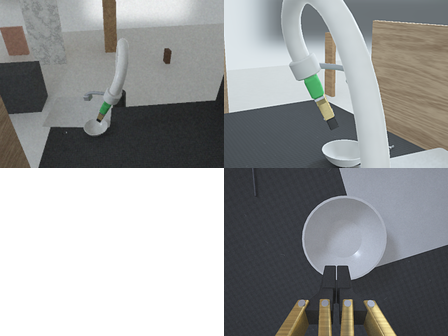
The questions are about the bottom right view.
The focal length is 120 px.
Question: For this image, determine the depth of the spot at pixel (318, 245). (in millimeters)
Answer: About 188 mm from the camera.

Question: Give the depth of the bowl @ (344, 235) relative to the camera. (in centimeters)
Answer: I'd say 19.4 cm.

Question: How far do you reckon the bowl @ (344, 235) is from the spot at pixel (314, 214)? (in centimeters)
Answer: Close to 6.0 cm.

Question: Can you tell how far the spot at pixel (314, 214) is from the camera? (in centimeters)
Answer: Close to 16.2 cm.

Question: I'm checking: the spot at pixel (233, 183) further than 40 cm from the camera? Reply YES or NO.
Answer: NO

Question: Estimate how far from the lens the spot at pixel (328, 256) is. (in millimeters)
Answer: Maybe 195 mm.

